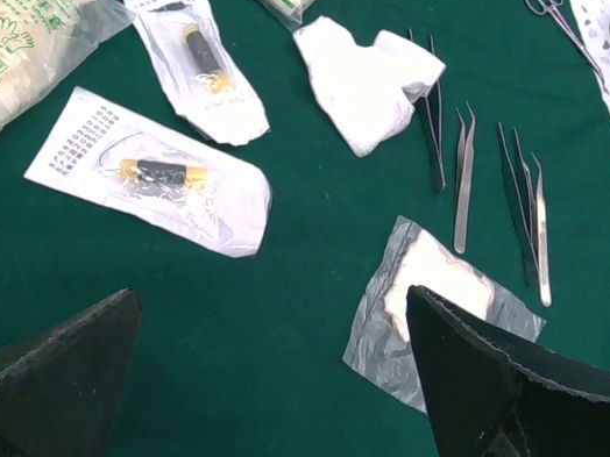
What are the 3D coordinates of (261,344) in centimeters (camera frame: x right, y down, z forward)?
(-2.2, 5.8, 22.7)

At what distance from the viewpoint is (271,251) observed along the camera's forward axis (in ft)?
0.81

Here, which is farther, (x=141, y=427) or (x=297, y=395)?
(x=297, y=395)

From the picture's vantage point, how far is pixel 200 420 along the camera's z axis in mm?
205

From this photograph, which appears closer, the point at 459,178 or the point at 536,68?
the point at 459,178

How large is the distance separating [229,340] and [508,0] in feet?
1.40

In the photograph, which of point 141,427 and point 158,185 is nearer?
point 141,427

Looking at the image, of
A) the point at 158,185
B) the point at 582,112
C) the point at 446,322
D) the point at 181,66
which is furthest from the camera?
the point at 582,112

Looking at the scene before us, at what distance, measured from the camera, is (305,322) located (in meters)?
0.24

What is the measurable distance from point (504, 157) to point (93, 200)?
11.77 inches

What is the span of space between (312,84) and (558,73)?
0.29m

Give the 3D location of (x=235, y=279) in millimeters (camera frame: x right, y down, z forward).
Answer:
(-35, 26, 232)

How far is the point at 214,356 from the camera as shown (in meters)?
0.22

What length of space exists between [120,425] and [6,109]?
146 millimetres

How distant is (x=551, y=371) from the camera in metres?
0.08

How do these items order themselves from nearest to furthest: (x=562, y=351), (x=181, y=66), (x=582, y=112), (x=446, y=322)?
(x=446, y=322) < (x=181, y=66) < (x=562, y=351) < (x=582, y=112)

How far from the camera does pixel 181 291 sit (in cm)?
21.8

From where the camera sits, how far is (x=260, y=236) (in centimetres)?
24.0

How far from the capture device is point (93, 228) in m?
0.21

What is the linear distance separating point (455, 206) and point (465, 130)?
6.9 centimetres

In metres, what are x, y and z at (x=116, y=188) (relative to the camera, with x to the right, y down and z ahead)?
(-0.091, -0.019, 0.217)

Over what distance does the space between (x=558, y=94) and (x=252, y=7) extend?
303 mm

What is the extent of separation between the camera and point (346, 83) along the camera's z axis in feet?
0.96
